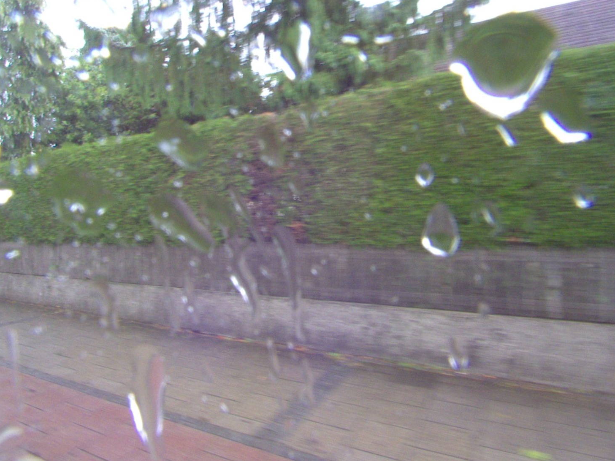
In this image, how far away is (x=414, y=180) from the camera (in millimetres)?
3939

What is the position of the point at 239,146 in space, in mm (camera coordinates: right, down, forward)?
(-780, -925, 4714)

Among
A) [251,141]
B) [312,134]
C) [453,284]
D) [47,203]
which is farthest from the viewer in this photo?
[47,203]

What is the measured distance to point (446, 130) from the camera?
3807 millimetres

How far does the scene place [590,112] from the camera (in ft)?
11.0

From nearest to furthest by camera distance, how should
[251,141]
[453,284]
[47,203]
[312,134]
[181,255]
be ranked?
[453,284] → [312,134] → [251,141] → [181,255] → [47,203]

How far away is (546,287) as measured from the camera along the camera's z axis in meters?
3.58

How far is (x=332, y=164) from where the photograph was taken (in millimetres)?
4273

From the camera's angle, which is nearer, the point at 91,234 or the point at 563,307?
the point at 563,307

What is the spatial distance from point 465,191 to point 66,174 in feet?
18.8

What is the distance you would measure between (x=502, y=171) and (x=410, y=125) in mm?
876

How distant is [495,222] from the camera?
364 centimetres

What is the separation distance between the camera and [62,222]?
248 inches

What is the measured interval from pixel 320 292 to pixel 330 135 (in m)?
1.57

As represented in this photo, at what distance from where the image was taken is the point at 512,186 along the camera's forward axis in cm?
358

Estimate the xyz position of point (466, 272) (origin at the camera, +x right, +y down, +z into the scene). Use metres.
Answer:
(1.53, 0.39, 4.20)

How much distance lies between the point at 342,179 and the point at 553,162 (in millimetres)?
1759

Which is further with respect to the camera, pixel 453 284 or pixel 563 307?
pixel 453 284

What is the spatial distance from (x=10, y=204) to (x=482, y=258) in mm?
7721

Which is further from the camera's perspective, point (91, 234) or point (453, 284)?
point (91, 234)

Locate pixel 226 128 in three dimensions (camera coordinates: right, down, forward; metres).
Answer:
(-0.99, -1.20, 5.00)

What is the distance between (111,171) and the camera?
581cm

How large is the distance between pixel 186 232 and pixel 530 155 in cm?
373
